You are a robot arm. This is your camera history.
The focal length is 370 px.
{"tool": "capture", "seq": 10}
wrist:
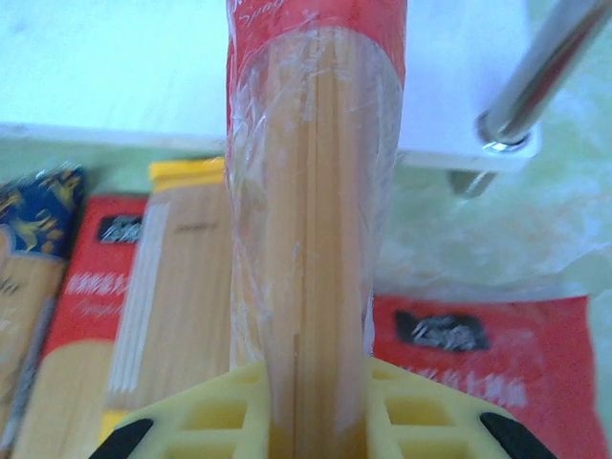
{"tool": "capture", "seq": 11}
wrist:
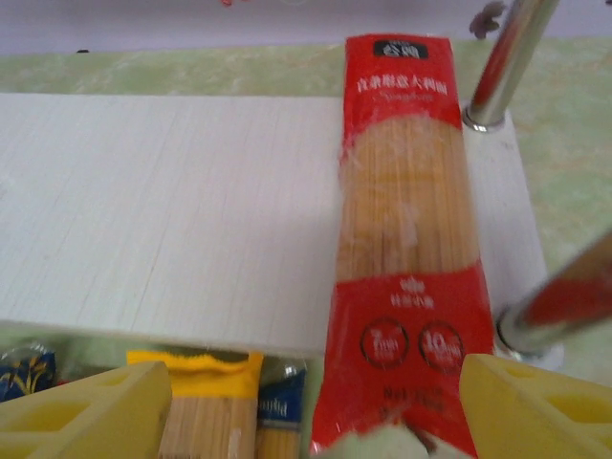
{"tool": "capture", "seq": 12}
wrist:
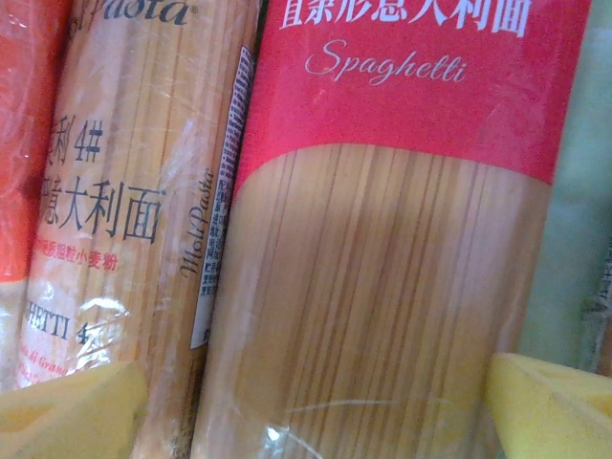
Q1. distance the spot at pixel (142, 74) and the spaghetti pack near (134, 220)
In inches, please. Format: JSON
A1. {"value_in": 1.6}

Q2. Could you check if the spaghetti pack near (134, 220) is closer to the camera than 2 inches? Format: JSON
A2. {"value": false}

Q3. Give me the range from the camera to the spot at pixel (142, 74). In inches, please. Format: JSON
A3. {"value_in": 3.9}

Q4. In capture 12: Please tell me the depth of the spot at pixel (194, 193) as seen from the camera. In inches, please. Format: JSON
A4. {"value_in": 4.1}

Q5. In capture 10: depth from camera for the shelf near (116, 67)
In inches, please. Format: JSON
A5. {"value_in": 10.2}

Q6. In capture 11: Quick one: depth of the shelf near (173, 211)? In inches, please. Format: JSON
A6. {"value_in": 9.8}

